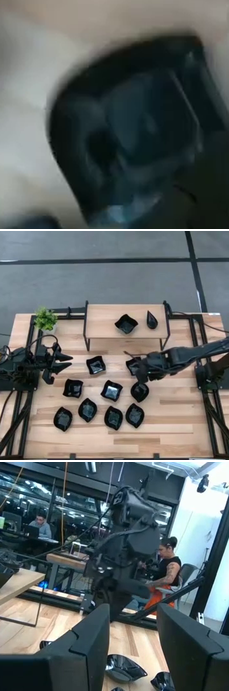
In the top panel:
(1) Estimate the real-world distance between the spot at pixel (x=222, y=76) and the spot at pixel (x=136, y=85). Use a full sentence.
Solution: Going straight from the spot at pixel (x=222, y=76) to the spot at pixel (x=136, y=85) covers 42 millimetres.
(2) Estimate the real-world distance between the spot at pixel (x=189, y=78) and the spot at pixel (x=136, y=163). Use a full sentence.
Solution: Going straight from the spot at pixel (x=189, y=78) to the spot at pixel (x=136, y=163) covers 48 millimetres.
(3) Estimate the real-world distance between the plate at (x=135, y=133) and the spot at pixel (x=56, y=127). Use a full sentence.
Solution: Going straight from the plate at (x=135, y=133) to the spot at pixel (x=56, y=127) covers 44 millimetres.
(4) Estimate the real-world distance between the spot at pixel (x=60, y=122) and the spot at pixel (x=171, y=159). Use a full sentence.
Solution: Going straight from the spot at pixel (x=60, y=122) to the spot at pixel (x=171, y=159) covers 60 millimetres.
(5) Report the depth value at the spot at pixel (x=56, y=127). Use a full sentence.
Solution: In camera coordinates, the spot at pixel (x=56, y=127) has a depth of 228 millimetres.
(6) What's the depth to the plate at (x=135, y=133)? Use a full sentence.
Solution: Along the camera's viewing axis, the plate at (x=135, y=133) is 208 millimetres out.
